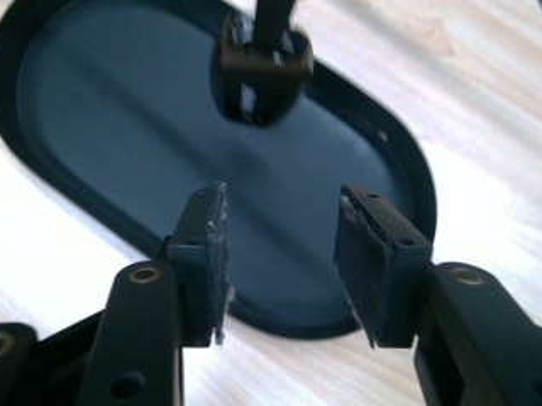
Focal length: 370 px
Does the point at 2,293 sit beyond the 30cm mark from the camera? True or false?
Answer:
false
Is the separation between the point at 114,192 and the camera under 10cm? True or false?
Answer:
false
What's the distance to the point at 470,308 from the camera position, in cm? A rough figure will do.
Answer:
6cm
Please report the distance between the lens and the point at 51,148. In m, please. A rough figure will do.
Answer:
0.24m
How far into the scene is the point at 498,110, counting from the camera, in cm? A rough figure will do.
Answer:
26cm
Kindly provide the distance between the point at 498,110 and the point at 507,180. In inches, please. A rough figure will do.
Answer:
2in
